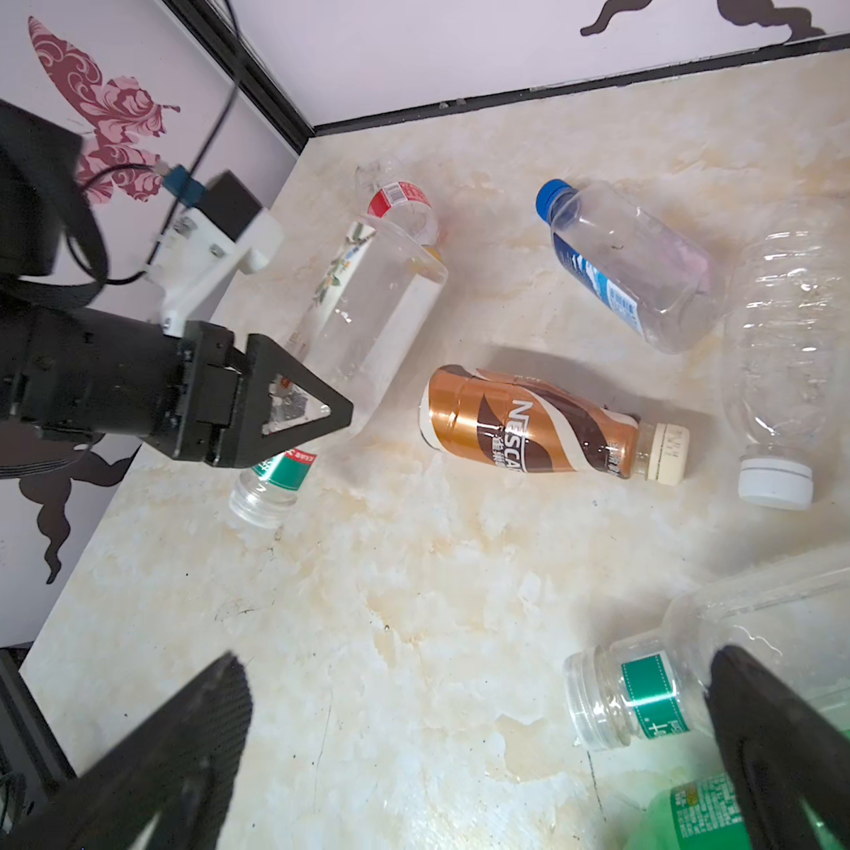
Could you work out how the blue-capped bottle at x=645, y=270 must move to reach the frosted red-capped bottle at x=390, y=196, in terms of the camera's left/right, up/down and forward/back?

left 0.179 m, up 0.099 m, forward 0.140 m

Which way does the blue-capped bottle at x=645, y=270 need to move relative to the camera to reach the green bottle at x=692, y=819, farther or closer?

closer

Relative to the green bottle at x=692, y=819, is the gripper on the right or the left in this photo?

left

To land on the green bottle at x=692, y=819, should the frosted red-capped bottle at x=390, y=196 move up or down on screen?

down

